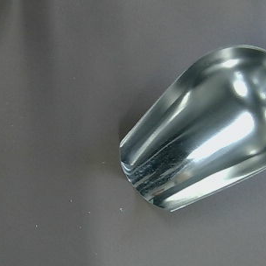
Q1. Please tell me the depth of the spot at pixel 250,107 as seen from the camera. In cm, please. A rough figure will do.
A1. 32 cm from the camera.

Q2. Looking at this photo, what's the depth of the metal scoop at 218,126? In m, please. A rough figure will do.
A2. I'd estimate 0.33 m.

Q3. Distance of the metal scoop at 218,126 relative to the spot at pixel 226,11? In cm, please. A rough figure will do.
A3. They're about 10 cm apart.

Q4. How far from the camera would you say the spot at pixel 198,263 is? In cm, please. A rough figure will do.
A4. It's about 34 cm away.

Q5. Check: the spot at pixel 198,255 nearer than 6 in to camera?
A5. no

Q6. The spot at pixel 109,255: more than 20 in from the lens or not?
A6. no

